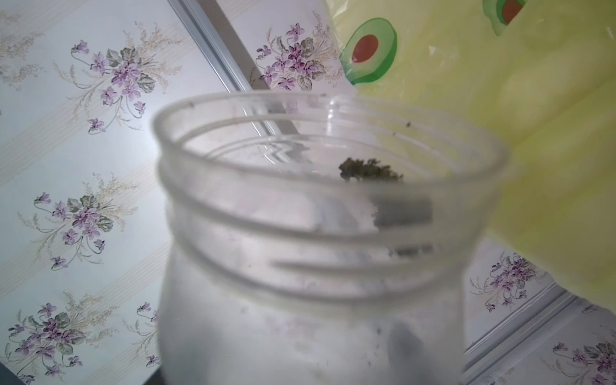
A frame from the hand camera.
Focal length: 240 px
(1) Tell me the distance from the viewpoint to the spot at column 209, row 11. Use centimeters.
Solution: 34.4 centimeters
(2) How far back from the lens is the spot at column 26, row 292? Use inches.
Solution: 14.6 inches
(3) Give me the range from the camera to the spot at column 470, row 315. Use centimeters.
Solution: 47.9 centimeters
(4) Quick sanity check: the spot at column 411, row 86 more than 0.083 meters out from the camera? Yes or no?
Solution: yes
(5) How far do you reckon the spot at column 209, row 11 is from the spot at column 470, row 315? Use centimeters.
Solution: 67.6 centimeters
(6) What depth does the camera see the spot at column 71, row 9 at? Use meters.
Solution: 0.316 meters
